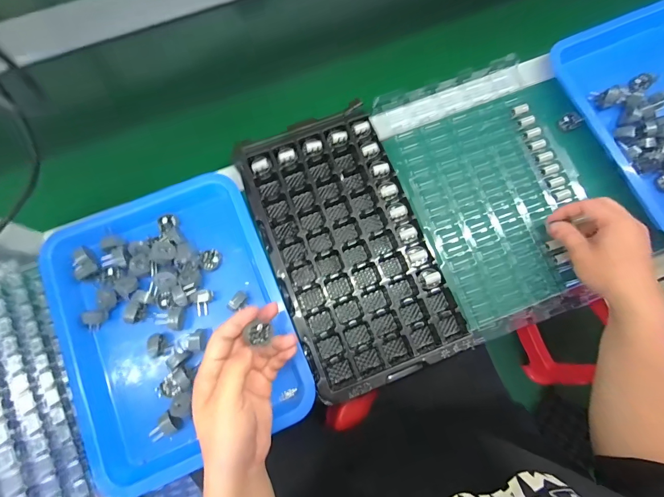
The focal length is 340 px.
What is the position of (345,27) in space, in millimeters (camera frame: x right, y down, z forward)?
(67, -1116, 1728)

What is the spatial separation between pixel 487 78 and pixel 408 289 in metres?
0.341

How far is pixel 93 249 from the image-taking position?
452mm

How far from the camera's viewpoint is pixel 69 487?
0.345 meters

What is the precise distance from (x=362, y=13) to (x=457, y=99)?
1.476 metres

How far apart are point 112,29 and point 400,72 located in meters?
1.394

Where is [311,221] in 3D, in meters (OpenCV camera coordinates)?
(-0.028, -0.038, 0.483)

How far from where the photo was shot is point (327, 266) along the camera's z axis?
465mm

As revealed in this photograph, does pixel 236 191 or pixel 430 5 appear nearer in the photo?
pixel 236 191

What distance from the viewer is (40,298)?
425 millimetres

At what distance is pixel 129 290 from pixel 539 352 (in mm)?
1089

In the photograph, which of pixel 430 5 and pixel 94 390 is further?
pixel 430 5

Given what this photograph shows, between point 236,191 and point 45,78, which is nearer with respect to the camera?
point 236,191

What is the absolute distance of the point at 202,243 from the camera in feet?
1.544

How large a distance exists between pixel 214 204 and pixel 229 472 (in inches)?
12.55

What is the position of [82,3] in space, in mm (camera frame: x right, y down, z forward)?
(-624, -614, 858)

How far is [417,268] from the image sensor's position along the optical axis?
446mm

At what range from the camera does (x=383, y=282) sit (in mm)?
438

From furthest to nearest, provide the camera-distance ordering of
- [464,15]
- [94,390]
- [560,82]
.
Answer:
[464,15], [560,82], [94,390]

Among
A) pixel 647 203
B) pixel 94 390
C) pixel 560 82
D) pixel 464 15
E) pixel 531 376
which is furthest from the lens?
pixel 464 15

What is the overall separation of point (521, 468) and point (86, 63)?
86.3 cm

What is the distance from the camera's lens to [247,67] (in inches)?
60.68

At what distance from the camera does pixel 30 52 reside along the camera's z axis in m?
0.844
